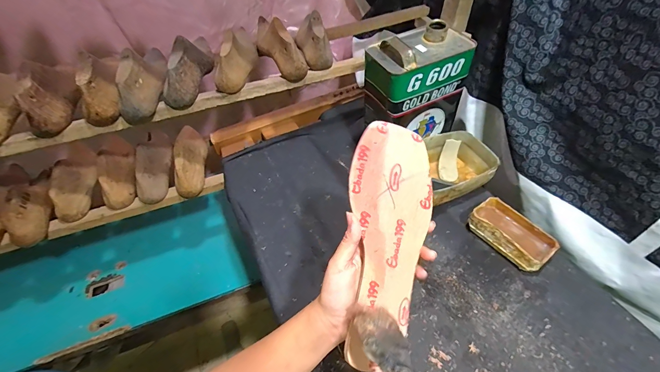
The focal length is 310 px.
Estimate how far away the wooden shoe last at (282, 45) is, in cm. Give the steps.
Opposite edges: (258, 17), (301, 80)
True size ≈ 15.0 cm
Apparent size = √((301 - 258)² + (80 - 17)²) = 76 px
Distance from the camera = focal length × true size / apparent size = 310 × 15.0 / 76 = 61.2 cm
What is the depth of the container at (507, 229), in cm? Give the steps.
Opposite edges: (476, 206), (547, 262)
True size ≈ 15.3 cm
Apparent size = √((547 - 476)² + (262 - 206)²) = 90 px
Distance from the camera = focal length × true size / apparent size = 310 × 15.3 / 90 = 52.7 cm
